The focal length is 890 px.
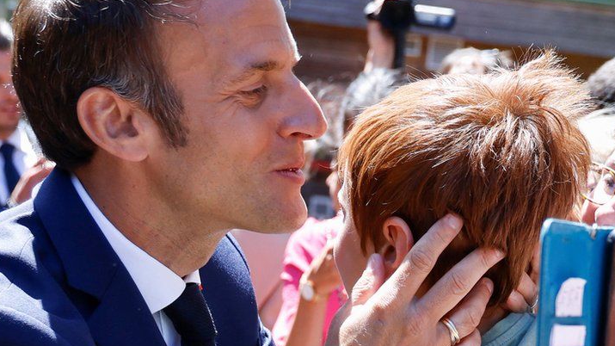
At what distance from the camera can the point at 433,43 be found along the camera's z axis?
1196cm

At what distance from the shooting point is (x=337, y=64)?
12366 millimetres

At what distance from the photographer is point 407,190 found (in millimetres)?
1585

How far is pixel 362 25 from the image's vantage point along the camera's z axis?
38.8ft

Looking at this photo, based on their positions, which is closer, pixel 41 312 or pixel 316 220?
pixel 41 312

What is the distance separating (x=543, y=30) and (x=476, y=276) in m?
11.2

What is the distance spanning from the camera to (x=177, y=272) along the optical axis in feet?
6.01

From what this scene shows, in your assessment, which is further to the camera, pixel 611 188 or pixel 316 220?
pixel 316 220

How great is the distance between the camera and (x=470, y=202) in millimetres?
1551

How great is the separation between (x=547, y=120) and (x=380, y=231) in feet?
1.20

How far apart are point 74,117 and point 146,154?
0.17m

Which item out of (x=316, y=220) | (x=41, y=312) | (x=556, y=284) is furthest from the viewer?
(x=316, y=220)

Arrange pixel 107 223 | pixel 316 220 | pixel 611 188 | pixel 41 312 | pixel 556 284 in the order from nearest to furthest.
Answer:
pixel 556 284, pixel 41 312, pixel 107 223, pixel 611 188, pixel 316 220

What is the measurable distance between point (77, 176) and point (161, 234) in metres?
0.22

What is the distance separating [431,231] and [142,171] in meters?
0.62

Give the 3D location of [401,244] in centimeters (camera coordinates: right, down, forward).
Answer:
(17, 13, 162)

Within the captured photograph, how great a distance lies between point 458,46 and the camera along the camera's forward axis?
12.2 meters

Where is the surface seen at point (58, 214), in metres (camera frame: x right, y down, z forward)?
(-0.47, 0.08, 1.67)

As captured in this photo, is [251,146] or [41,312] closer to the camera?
[41,312]

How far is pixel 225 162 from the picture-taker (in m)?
1.78

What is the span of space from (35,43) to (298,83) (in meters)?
0.55

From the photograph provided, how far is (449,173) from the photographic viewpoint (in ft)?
5.09

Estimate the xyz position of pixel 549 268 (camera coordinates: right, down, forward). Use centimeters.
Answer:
(28, 11, 104)
